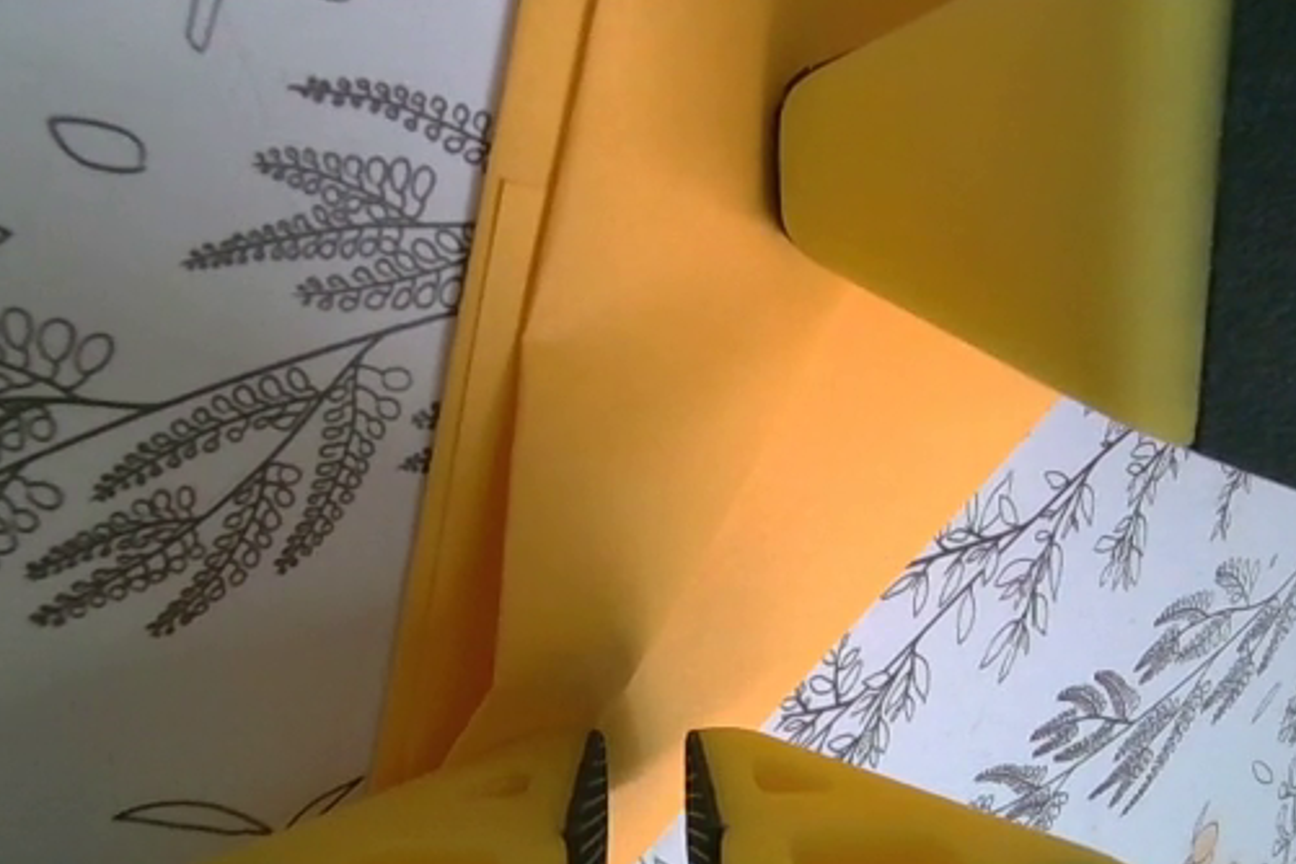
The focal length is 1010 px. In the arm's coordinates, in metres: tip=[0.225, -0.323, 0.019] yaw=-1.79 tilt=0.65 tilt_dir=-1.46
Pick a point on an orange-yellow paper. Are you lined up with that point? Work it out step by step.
Orange-yellow paper: pixel (699, 441)
Going straight down, the gripper lands at: (618, 751)
Gap right in the image ≈ 0.009 m
Gap up in the image ≈ 0.030 m
Image right, in the arm's axes = (cos(yaw), sin(yaw)) = (cos(-1.79), sin(-1.79)) = (-0.217, -0.976)
Image up, in the arm's axes = (-sin(yaw), cos(yaw)) = (0.976, -0.217)
Move = gap right × image right + gap up × image up = 0.009 × (-0.217, -0.976) + 0.030 × (0.976, -0.217) = (0.027, -0.015) m
Target = tip + move = (0.225, -0.323) + (0.027, -0.015) = (0.252, -0.338) m
Distance to move = √(0.027² + (-0.015)²) = 0.031 m
Lined up (within 0.02 m)? 0.031 ≥ 0.02, so no
